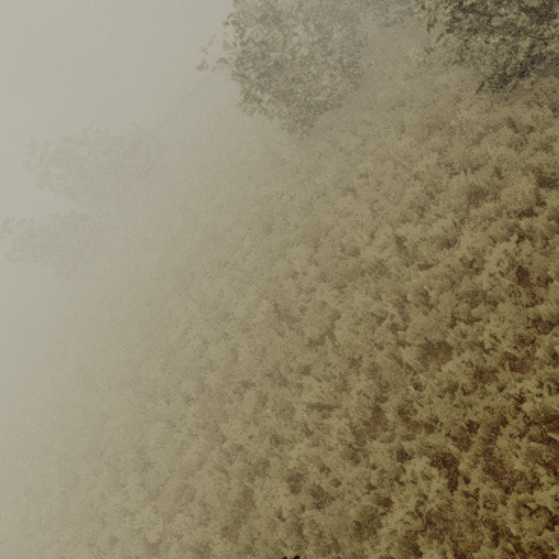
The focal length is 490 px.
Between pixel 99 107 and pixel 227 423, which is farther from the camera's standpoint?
pixel 99 107

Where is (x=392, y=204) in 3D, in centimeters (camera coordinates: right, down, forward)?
(248, -178, 1135)

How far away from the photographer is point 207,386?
1325cm

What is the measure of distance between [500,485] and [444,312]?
2720 millimetres

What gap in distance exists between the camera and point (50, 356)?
2294 cm

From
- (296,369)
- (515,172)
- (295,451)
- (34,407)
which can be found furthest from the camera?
(34,407)

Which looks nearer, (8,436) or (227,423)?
(227,423)

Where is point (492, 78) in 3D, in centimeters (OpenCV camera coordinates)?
(403, -392, 955)

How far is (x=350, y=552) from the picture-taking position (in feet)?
26.7

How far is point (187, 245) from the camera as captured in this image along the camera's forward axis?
1863 cm

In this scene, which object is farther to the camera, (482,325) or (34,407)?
(34,407)

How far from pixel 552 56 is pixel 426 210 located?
12.5 ft

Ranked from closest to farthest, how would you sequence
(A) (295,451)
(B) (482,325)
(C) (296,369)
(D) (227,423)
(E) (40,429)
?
(B) (482,325), (A) (295,451), (C) (296,369), (D) (227,423), (E) (40,429)

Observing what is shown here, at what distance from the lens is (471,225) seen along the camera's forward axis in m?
9.87

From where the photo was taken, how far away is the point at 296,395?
34.9ft

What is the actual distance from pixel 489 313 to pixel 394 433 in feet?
8.34

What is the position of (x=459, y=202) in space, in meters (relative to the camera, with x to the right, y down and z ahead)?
(3.66, -1.68, 10.62)

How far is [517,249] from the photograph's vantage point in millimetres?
8660

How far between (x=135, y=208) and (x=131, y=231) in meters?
2.64

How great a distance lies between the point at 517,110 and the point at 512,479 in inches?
282

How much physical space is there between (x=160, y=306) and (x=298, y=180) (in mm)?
6716

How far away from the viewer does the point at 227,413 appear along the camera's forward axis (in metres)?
12.0

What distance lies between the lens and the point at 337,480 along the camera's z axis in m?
9.14
